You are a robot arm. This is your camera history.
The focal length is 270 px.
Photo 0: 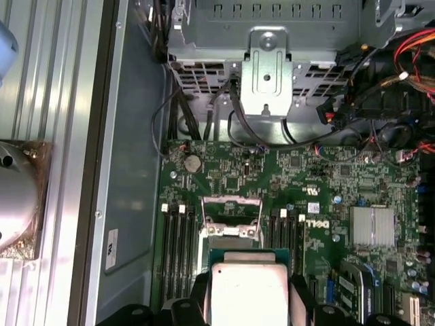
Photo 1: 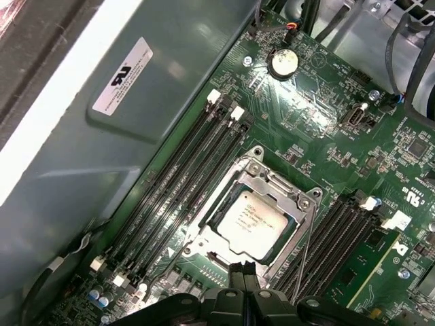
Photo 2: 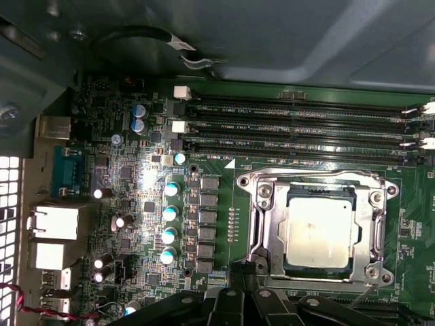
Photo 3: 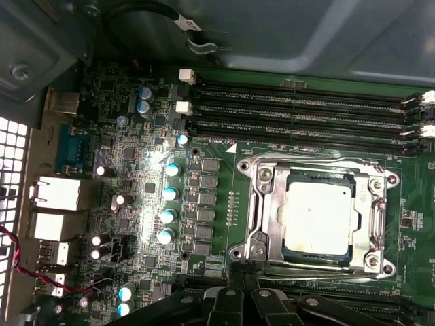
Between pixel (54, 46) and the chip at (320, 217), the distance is sixteen centimetres.
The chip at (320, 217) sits sixteen centimetres from the camera.
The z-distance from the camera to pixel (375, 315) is sixteen centimetres.
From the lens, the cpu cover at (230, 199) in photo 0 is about thirty-two centimetres away.
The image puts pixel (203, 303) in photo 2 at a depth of ten centimetres.
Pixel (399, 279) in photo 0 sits thirty centimetres from the camera.
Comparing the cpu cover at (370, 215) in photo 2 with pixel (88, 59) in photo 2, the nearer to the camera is pixel (88, 59) in photo 2.
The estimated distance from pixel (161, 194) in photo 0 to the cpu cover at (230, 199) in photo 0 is nine centimetres.
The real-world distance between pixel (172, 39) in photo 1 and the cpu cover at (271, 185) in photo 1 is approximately thirteen centimetres.
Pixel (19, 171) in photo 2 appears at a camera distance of thirteen centimetres.
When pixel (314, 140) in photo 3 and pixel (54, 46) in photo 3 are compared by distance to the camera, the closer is pixel (54, 46) in photo 3.
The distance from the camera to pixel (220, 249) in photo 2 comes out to seventeen centimetres.
